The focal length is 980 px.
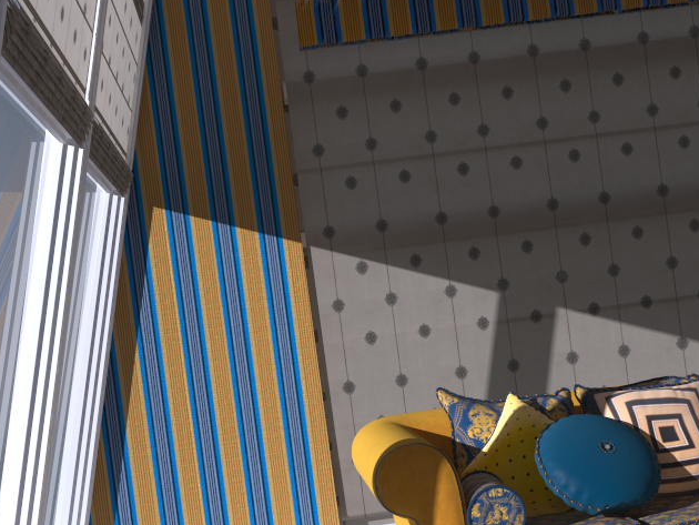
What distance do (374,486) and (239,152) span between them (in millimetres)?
2664

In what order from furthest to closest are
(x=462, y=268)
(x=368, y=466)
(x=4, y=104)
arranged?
(x=4, y=104) → (x=462, y=268) → (x=368, y=466)

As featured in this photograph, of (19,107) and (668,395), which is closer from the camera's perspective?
(668,395)

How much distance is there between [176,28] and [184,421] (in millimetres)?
2238

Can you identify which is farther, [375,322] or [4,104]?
[4,104]

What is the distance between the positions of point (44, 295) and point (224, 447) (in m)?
1.87

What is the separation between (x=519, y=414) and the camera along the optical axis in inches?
157

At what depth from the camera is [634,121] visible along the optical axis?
5953 mm

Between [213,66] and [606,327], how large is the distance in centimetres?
273

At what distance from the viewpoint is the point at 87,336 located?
17.6 feet

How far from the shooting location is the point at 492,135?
5855 mm

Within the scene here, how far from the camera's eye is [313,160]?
5.73 meters

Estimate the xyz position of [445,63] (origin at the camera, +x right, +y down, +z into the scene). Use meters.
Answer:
(0.55, -1.15, 5.86)

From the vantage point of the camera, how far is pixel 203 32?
224 inches

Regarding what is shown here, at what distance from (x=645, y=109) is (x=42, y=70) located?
12.9 feet

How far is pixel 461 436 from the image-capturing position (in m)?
4.13

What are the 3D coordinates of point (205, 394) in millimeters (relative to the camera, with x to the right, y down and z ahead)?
(-818, 751, 5531)

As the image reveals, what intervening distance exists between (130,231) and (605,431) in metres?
2.95

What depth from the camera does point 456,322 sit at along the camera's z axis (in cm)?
575

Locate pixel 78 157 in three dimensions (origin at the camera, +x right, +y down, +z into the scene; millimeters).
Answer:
(-1125, -437, 4058)

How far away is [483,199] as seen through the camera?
5821mm

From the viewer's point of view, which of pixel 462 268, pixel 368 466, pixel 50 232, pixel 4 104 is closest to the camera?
pixel 368 466

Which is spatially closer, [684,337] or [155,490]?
[155,490]
